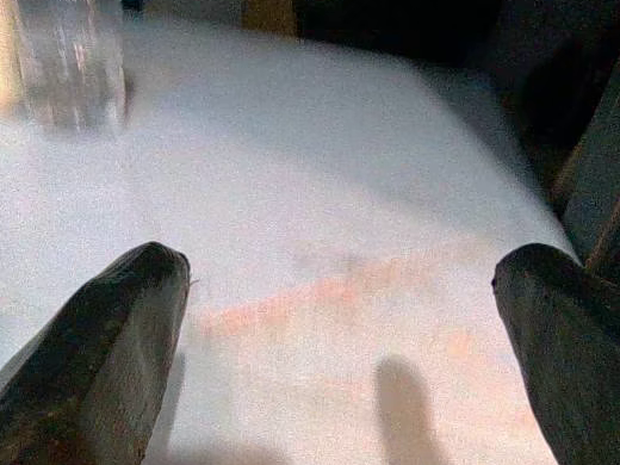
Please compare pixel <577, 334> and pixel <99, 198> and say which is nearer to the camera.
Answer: pixel <577, 334>
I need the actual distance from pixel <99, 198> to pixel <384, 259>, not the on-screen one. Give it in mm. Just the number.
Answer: 147
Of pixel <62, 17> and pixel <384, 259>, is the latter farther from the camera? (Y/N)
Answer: N
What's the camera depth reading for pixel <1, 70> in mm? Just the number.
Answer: 306
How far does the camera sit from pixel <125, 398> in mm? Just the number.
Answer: 69
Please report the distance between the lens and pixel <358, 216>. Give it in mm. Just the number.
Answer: 268
